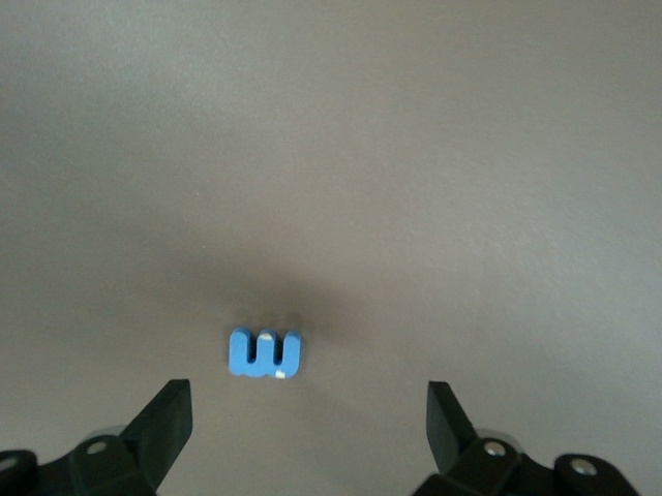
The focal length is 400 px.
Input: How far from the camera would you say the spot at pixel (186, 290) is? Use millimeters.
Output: The camera is 209 mm from the spot at pixel (186, 290).
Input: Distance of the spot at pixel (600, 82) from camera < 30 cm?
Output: yes
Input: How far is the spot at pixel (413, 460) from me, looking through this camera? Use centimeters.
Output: 22.5 cm, roughly.
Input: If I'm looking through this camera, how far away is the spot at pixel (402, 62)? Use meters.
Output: The spot at pixel (402, 62) sits about 0.191 m away.
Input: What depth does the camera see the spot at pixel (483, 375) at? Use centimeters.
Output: Looks like 21.7 cm.
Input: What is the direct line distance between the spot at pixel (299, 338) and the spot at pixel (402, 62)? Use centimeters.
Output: Roughly 14.6 cm.
